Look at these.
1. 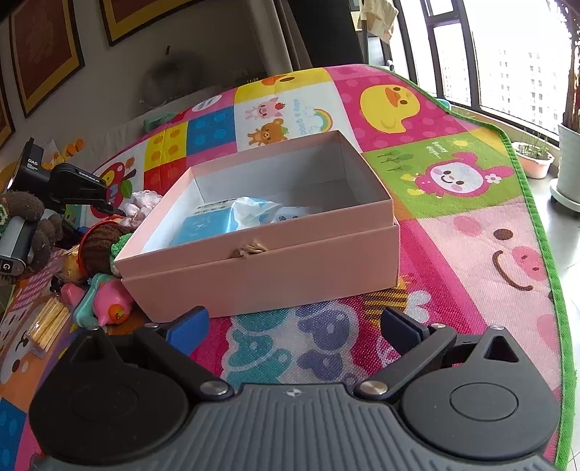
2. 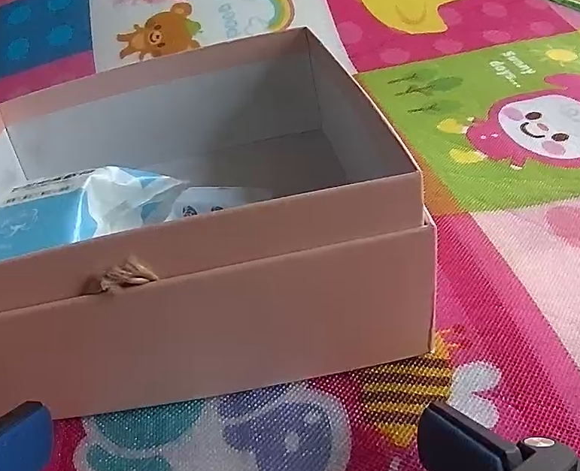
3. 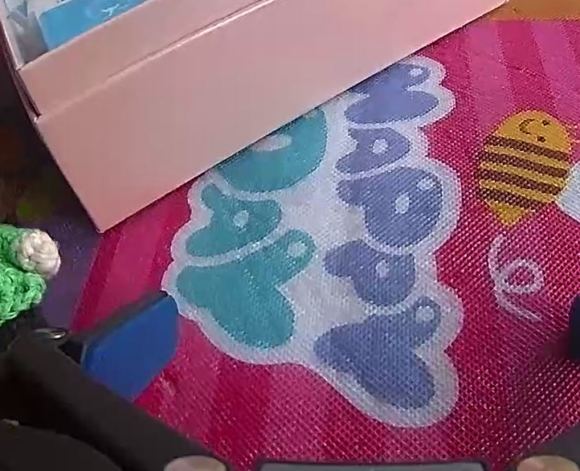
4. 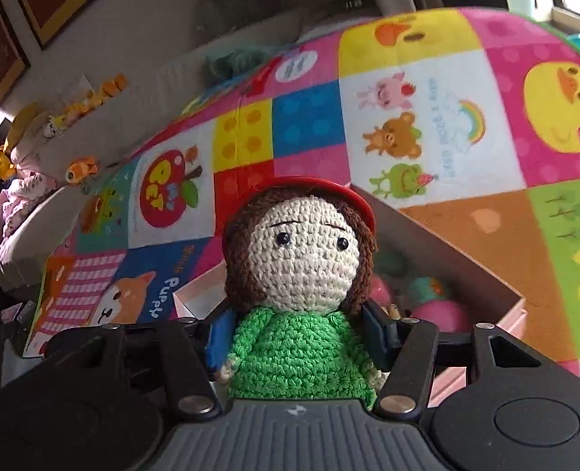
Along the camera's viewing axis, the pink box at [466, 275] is 20.5 cm out.
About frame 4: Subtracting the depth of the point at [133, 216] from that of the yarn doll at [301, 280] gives -44.3 cm.
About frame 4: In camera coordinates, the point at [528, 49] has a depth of 30.4 cm.
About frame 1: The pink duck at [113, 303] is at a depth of 19.5 cm.
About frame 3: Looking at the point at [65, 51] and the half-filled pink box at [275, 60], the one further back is the half-filled pink box at [275, 60].
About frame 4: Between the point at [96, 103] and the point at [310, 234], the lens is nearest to the point at [310, 234].
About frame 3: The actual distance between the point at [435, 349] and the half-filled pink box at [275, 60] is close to 10.7 cm.
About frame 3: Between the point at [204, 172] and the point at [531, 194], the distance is 11.1 cm.
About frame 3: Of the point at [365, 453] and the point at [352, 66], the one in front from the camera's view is the point at [365, 453].
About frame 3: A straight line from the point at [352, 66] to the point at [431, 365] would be 11.8 cm long.
